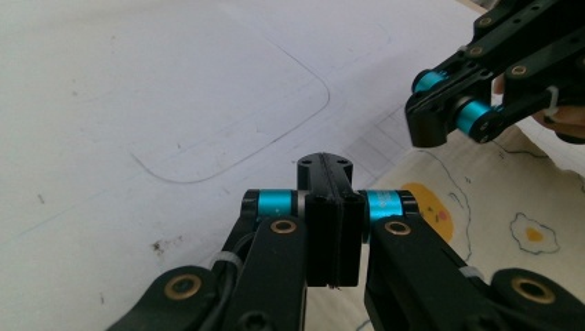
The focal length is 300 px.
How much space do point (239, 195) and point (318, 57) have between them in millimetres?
153

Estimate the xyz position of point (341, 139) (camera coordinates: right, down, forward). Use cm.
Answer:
(3.2, -1.7, 19.9)

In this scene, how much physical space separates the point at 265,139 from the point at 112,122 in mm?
87

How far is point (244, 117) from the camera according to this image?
0.629 feet

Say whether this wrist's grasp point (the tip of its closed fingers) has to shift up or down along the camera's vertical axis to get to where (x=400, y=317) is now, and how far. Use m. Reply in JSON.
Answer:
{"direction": "down", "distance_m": 0.025}

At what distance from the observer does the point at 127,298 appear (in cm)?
11.8

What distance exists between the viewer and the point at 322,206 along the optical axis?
73 millimetres

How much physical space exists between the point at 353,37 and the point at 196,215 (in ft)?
0.763

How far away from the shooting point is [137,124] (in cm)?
17.0

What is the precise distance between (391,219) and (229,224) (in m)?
0.095

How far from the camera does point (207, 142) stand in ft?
0.568

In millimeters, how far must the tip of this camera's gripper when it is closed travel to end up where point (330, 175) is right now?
29

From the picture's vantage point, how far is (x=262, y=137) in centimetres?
18.5

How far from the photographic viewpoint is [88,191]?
141mm

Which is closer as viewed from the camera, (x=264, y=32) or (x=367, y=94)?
(x=367, y=94)

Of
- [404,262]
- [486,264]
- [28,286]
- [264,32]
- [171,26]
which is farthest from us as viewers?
[264,32]

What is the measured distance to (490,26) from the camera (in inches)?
5.93

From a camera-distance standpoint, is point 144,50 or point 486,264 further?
point 144,50

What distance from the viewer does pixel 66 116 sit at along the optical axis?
163mm

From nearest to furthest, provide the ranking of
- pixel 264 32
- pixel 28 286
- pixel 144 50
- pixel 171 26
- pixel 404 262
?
pixel 404 262 < pixel 28 286 < pixel 144 50 < pixel 171 26 < pixel 264 32

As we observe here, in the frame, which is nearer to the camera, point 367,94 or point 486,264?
point 486,264

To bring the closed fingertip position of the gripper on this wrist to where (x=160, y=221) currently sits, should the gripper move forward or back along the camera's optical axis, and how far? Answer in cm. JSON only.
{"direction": "forward", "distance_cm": 2.6}

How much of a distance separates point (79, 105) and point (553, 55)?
23.2 centimetres

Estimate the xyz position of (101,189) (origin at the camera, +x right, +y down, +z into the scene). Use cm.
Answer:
(-9.2, 1.1, 14.2)

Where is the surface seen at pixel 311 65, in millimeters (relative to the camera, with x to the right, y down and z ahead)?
(15, -82, 244)

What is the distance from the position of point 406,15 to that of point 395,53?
0.321ft

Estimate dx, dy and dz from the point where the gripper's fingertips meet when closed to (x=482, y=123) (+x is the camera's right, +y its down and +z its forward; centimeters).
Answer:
(6.9, -2.5, 1.0)
